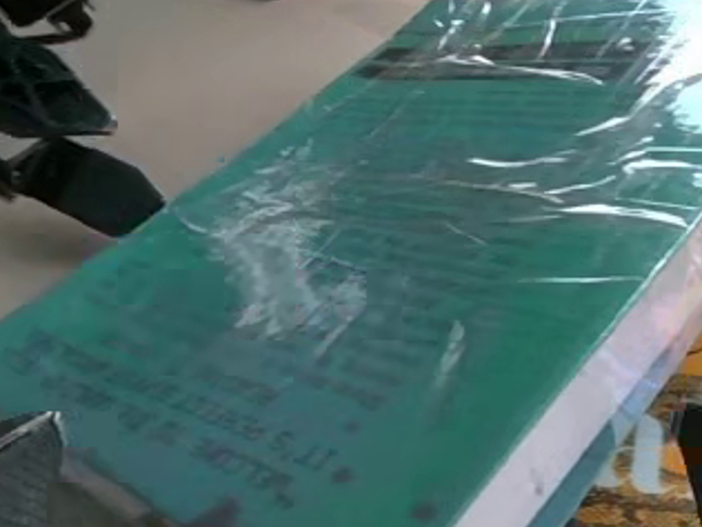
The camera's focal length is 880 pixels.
1. For this image, determine the depth of the spot at (696, 156). Use centimetres. Roughly is fine.
22 centimeters
2. How far does the spot at (696, 156) sit from the spot at (341, 503), in centimetres? Roughly is fine.
12 centimeters
3. Say how far the spot at (432, 67) is from the spot at (436, 52). Use centimetres. Roughly is fine.
1 centimeter
4. From the camera's point of view, is the spot at (367, 294) or the spot at (432, 67) farther away?
the spot at (432, 67)
5. How much deeper does the spot at (436, 52) sit in the image than the spot at (429, 461), in centimetres? Roughly is fine.
14 centimeters
6. Given the spot at (165, 283) and the spot at (341, 503), return the one farther from the camera.
the spot at (165, 283)
7. Based on this photo, what's the distance between the spot at (165, 283) and the spot at (367, 294), in centimetres? Roughly is fine.
6 centimeters
